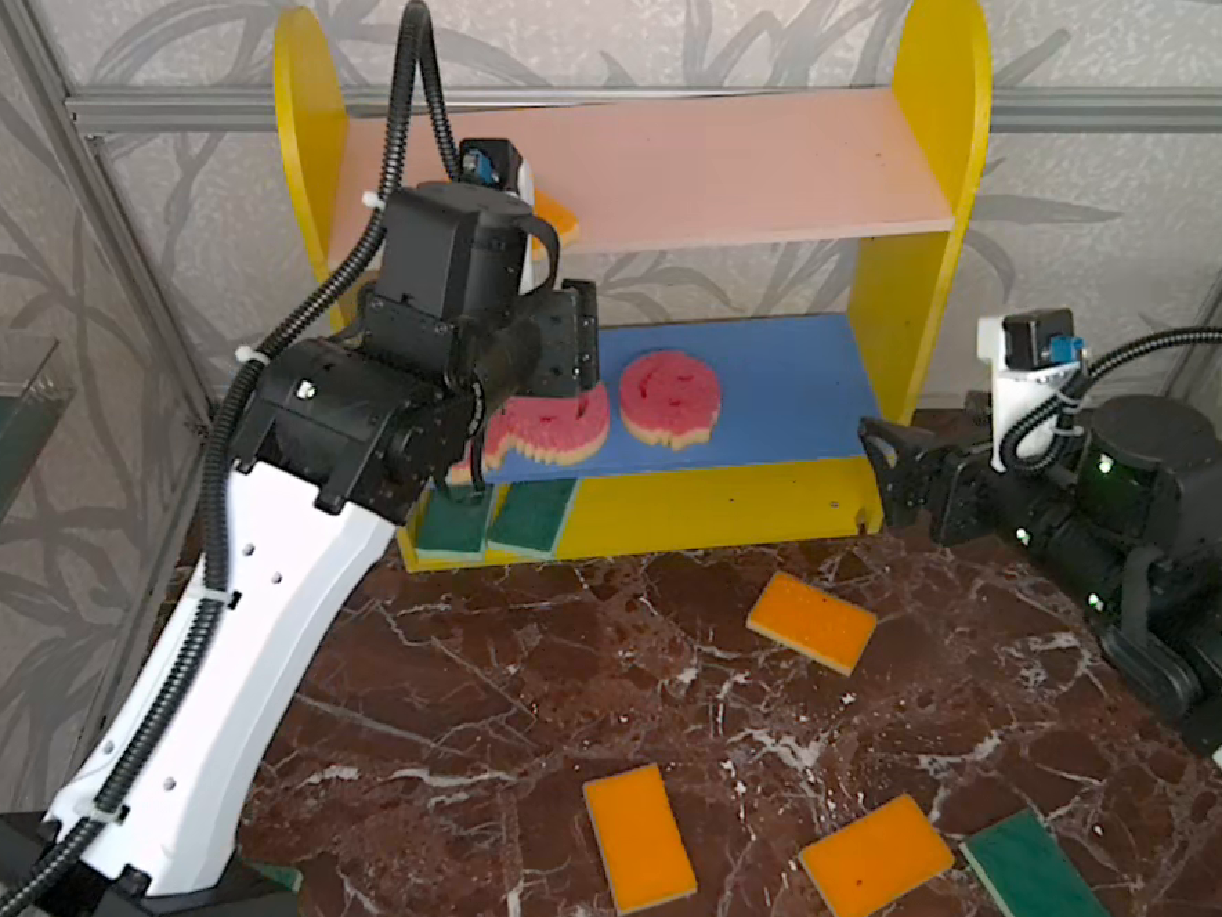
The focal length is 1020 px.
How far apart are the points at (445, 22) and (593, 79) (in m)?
0.143
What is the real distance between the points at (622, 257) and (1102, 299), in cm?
55.1
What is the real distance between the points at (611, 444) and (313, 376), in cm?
57.1
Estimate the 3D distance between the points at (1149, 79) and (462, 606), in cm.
85.0
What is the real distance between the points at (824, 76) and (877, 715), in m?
0.613
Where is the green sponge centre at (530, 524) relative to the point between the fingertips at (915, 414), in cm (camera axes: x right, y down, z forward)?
-31.0, 8.8, 39.2
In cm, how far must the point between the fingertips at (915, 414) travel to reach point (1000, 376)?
11.1
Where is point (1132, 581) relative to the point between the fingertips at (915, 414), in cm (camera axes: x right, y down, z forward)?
6.9, 10.1, -16.9
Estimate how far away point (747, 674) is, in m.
1.006
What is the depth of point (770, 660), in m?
1.017
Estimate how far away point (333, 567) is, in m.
0.448
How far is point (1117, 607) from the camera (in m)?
0.542
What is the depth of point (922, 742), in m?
0.960
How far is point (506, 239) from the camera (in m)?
0.484
